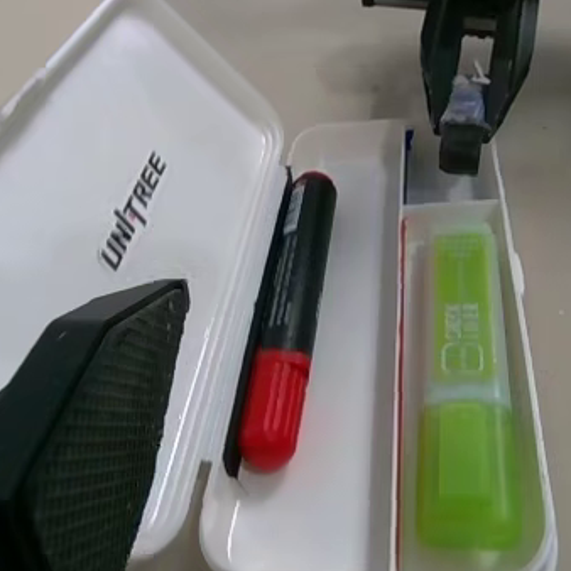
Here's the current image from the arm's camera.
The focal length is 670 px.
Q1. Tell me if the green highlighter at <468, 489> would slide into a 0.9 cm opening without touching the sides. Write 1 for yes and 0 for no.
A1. 0

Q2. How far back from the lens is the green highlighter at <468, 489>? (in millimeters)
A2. The green highlighter at <468, 489> sits 159 mm from the camera.

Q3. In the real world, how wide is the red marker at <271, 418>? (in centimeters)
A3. A gripper closing on the red marker at <271, 418> needs an opening of about 1.6 cm.

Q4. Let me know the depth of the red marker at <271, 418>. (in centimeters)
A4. The camera sees the red marker at <271, 418> at a depth of 18.3 cm.

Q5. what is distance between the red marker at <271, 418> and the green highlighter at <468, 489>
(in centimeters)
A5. Taking depth into account, the red marker at <271, 418> and the green highlighter at <468, 489> are 5.7 cm apart.

